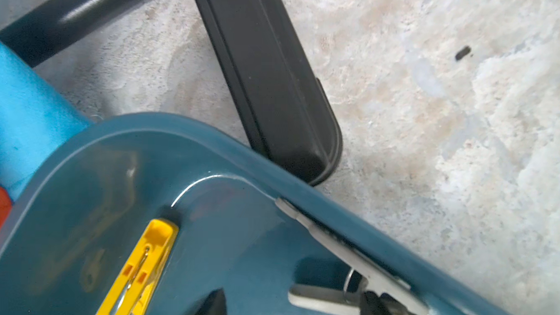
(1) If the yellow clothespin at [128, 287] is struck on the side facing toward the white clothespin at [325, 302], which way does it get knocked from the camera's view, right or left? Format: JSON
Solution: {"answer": "left"}
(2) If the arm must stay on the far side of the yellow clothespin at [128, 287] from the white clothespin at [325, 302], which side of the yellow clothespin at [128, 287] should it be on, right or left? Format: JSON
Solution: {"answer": "left"}
